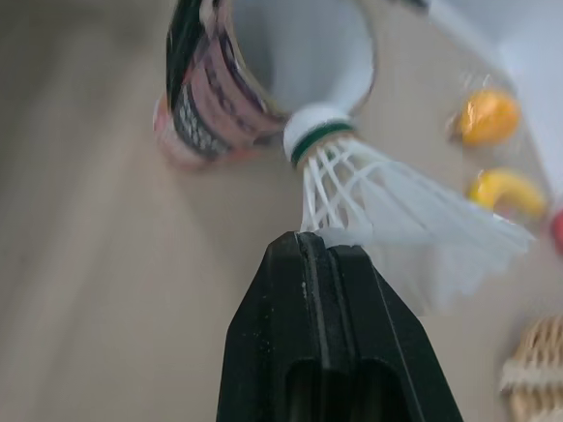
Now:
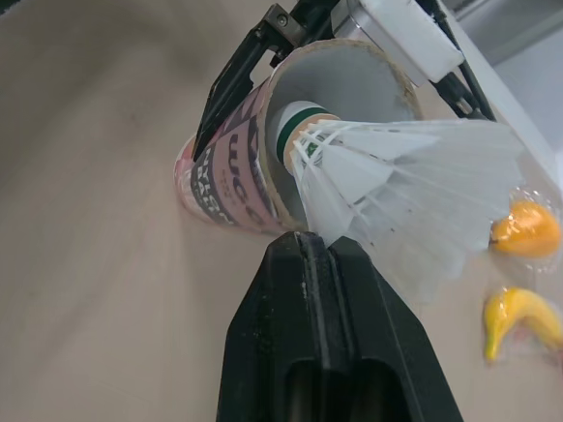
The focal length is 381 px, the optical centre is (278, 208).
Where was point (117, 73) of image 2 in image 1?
[69, 60]
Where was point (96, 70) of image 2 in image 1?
[48, 61]
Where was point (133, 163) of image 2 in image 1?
[112, 138]
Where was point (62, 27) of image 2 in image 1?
[1, 28]
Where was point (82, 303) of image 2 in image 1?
[110, 268]
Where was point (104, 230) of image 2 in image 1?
[108, 202]
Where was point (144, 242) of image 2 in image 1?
[146, 205]
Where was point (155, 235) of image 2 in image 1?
[154, 197]
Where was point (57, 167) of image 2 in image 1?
[46, 157]
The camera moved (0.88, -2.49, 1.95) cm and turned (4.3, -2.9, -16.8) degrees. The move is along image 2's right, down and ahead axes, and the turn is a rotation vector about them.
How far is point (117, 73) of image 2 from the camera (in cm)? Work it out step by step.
Same point in image 1: (69, 60)
Lens distortion: small
Without the rotation = (69, 60) rotated by (-4.3, 2.9, 16.8) degrees = (143, 47)
Disparity in x = 143 - 117 = 26 px
Pixels from centre = 143 - 278 = -135 px
Depth = (focal length * move right - pixels from centre * move ahead) / disparity = (381 * 0.88 - (-135) * 1.95) / 26 = (335.28 - (-263.25)) / 26 = 598.53 / 26 = 23.0 cm
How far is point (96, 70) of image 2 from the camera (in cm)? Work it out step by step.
Same point in image 1: (48, 61)
Lens distortion: small
Without the rotation = (48, 61) rotated by (-4.3, 2.9, 16.8) degrees = (125, 42)
Disparity in x = 125 - 96 = 29 px
Pixels from centre = 125 - 278 = -153 px
Depth = (focal length * move right - pixels from centre * move ahead) / disparity = (381 * 0.88 - (-153) * 1.95) / 29 = (335.28 - (-298.35)) / 29 = 633.63 / 29 = 21.8 cm
